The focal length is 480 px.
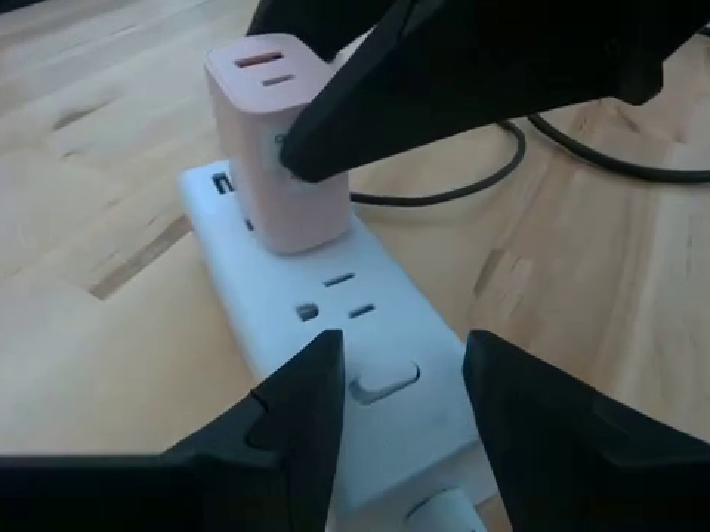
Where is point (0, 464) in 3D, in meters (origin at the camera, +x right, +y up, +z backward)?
(-0.025, -0.014, -0.034)

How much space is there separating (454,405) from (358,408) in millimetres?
21

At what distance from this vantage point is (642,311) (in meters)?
0.170

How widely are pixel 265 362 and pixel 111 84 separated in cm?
27.9

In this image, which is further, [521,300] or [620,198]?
[620,198]

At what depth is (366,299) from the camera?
0.127 meters

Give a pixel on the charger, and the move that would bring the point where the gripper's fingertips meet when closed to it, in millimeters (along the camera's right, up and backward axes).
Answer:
(280,141), offset (-30, 50, -5)

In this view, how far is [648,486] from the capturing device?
48 mm

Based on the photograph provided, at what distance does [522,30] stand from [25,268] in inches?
7.92

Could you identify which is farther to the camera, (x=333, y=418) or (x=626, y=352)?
(x=626, y=352)

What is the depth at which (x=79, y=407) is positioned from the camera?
150 mm

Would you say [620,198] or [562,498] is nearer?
[562,498]

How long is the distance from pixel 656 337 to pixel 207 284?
0.534 ft

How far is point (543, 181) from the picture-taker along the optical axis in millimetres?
227

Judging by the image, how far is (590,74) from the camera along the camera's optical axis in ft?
0.322

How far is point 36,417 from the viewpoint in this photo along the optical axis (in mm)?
148

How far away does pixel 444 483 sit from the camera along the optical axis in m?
0.103

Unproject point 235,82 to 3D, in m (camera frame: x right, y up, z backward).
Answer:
(-0.029, 0.045, -0.117)
